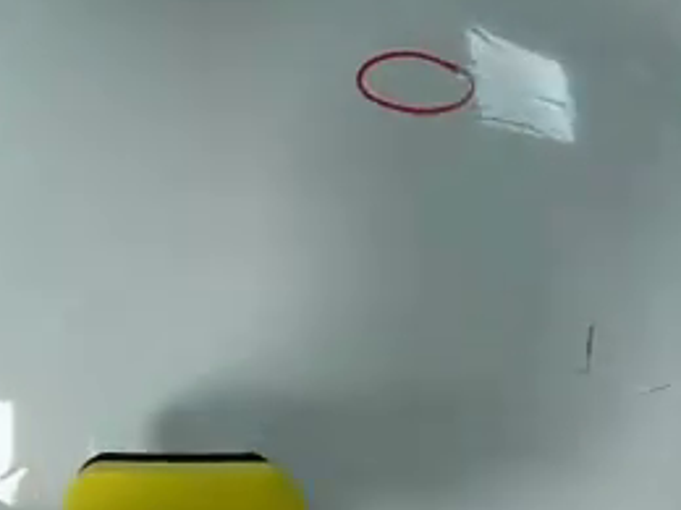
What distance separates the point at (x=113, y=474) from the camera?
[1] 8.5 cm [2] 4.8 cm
1
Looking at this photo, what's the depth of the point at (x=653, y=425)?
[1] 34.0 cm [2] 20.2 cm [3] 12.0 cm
2
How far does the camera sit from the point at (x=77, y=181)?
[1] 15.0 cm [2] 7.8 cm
1
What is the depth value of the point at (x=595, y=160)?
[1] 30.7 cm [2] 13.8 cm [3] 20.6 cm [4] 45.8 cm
3
